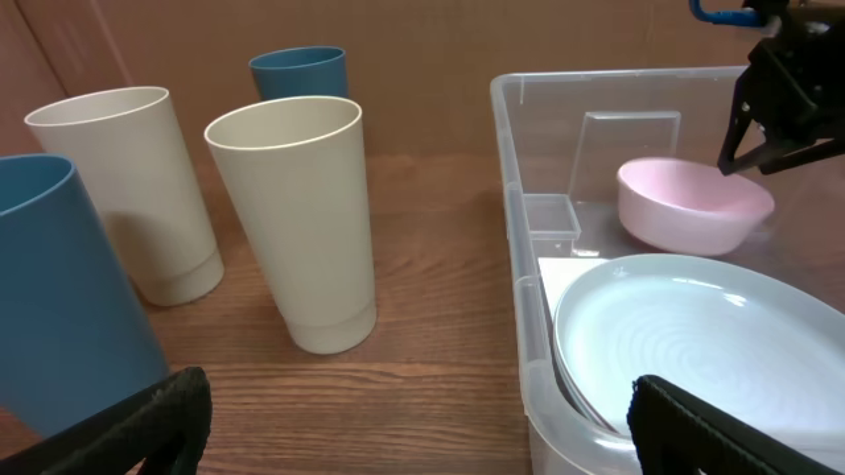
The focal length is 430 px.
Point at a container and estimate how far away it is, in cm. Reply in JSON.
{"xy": [582, 120], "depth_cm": 42.3}
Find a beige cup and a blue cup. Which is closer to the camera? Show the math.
Beige cup: pixel (314, 256), depth ≈ 25.8 cm
Blue cup: pixel (300, 71), depth ≈ 36.8 cm
Compare the depths: 25.8 < 36.8
Answer: beige cup
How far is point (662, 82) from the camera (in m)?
0.400
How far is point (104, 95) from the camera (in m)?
0.326
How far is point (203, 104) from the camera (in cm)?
58.7
